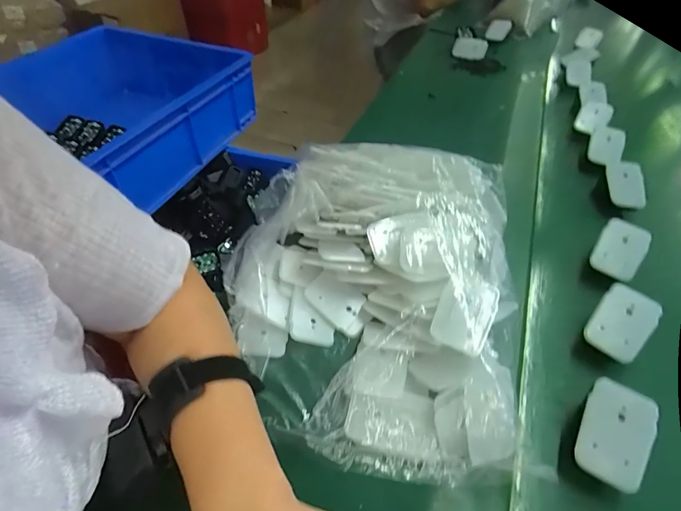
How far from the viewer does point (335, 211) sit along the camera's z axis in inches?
16.05

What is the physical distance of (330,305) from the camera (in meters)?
0.372

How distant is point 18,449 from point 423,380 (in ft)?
0.829

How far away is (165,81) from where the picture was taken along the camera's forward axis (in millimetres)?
818

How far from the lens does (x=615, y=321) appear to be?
0.336 meters

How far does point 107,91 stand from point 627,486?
1085 millimetres

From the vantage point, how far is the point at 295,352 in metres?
0.348

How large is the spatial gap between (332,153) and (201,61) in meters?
0.514

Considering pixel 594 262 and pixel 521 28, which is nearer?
pixel 594 262

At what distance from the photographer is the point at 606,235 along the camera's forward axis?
0.399 metres

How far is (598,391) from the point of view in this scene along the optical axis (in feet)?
0.928

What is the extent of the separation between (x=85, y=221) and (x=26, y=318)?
59mm

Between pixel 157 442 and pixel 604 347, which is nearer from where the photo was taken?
pixel 157 442

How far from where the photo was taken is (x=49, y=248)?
188 mm

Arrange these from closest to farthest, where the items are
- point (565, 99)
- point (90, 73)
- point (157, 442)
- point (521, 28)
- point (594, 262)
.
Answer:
1. point (157, 442)
2. point (594, 262)
3. point (565, 99)
4. point (521, 28)
5. point (90, 73)

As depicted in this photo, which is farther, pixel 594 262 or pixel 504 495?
pixel 594 262

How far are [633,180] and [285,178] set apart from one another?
1.435 feet

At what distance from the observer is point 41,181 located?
184 mm

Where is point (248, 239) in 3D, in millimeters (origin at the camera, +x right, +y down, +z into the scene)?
(-85, -15, 343)

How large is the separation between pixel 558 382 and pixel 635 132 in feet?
3.058

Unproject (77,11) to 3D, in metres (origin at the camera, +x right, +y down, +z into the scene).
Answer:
(-1.151, -1.065, 1.633)

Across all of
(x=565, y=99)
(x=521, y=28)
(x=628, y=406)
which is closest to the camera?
(x=628, y=406)

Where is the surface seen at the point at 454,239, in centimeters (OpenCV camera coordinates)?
(10.5, -1.5, 34.3)
